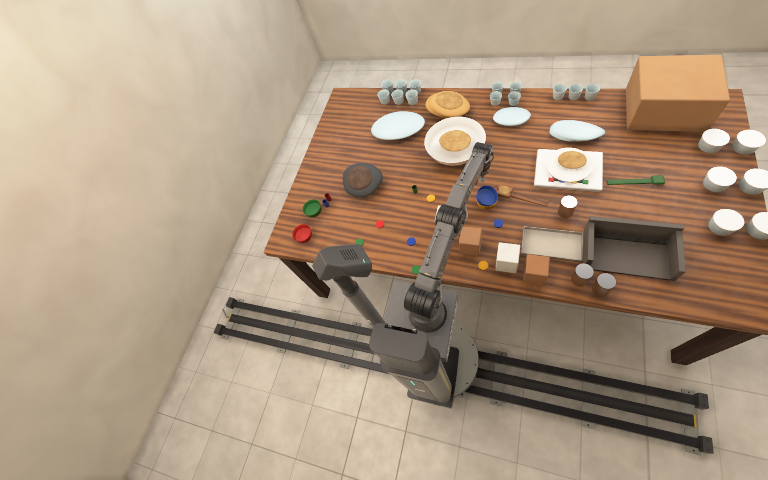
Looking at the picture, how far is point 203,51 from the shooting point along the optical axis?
99.96 inches

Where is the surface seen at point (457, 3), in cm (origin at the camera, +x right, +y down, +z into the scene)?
(60.0, -192.9, 311.8)

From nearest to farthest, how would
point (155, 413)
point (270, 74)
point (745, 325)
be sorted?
point (745, 325)
point (155, 413)
point (270, 74)

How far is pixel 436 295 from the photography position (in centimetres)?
141.6

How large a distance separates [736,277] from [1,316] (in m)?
3.075

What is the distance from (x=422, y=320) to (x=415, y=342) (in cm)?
35.3

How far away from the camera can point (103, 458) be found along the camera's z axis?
2218 mm

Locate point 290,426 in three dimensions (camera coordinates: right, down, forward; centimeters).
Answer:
(-56.8, 113.2, 232.0)

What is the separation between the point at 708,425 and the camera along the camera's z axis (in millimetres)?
1897

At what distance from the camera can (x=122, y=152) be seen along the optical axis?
2.102 meters

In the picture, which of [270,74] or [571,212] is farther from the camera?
[270,74]

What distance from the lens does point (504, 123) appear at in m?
2.076

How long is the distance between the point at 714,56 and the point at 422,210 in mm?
1526

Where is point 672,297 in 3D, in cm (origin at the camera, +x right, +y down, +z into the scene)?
(114.5, 22.8, 151.7)

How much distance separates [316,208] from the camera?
2102 mm

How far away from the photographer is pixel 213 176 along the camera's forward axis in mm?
2760

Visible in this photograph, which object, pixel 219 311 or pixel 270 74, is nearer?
pixel 219 311

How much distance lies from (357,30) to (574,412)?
11.444 feet

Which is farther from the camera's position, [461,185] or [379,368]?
[379,368]

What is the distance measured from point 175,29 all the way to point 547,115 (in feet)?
7.381

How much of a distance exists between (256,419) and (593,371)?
6.587 ft

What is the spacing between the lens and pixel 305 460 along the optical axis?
7.260 ft

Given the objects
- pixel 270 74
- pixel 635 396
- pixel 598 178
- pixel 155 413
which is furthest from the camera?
pixel 270 74
